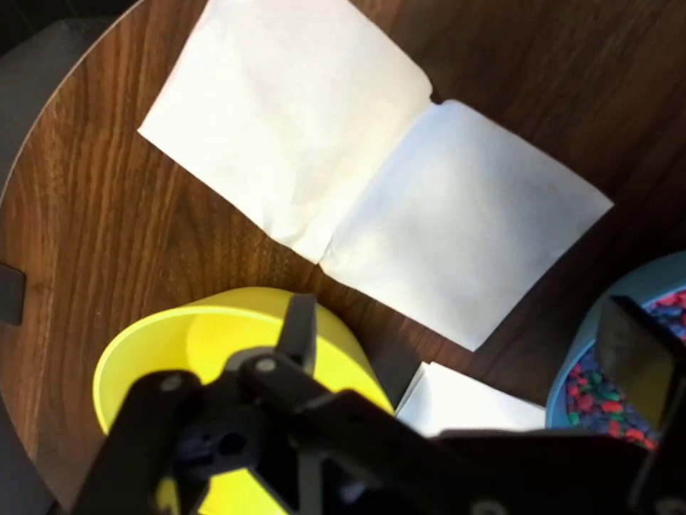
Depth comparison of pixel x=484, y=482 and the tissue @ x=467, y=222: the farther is the tissue @ x=467, y=222.
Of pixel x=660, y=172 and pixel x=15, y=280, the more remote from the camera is pixel x=15, y=280.
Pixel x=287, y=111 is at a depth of 0.263 m.
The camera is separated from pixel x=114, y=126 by 0.285 m.
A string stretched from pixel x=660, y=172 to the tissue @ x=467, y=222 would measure 0.094 m.
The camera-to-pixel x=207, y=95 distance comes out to 0.267 m.
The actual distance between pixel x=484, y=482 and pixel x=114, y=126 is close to 0.274 m.
